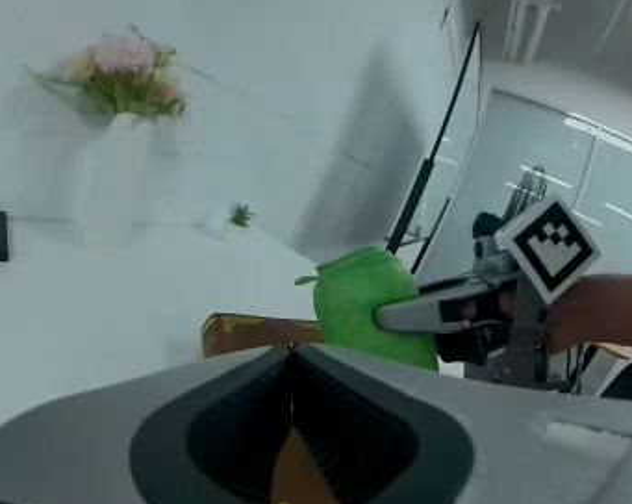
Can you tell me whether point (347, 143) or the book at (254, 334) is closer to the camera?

book at (254, 334)

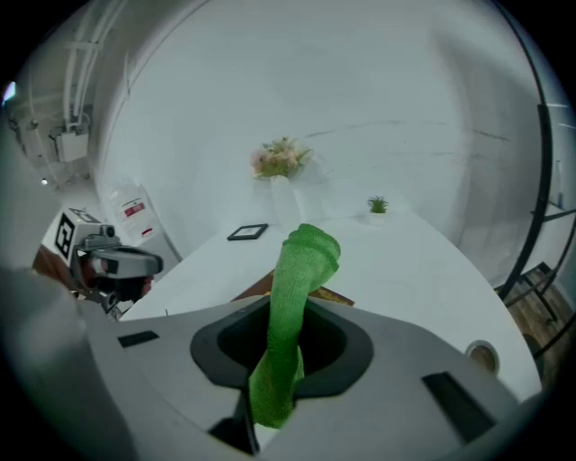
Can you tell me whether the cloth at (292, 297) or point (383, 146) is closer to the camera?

cloth at (292, 297)

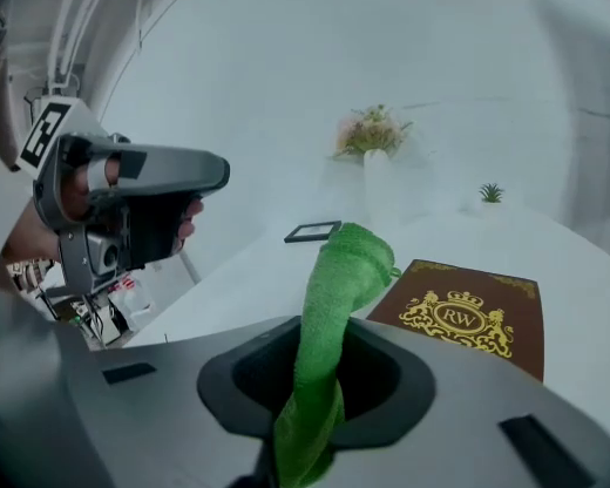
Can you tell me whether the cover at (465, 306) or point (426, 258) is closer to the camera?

cover at (465, 306)

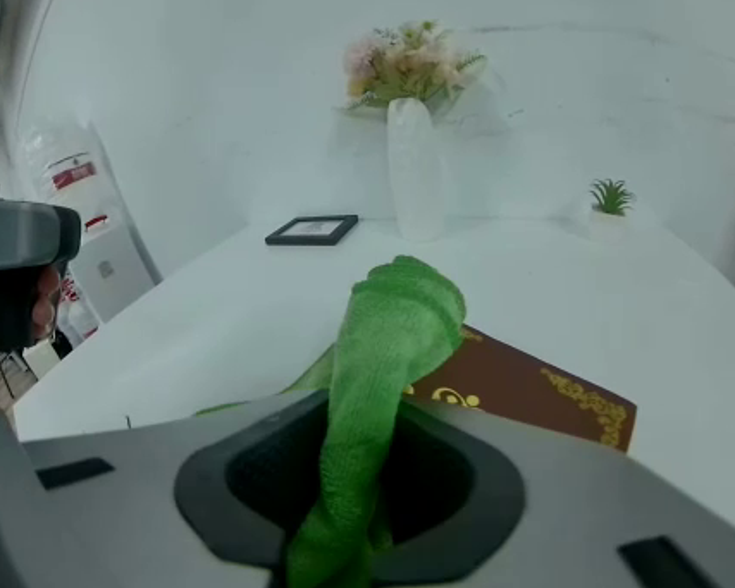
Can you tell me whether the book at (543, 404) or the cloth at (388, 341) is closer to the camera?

cloth

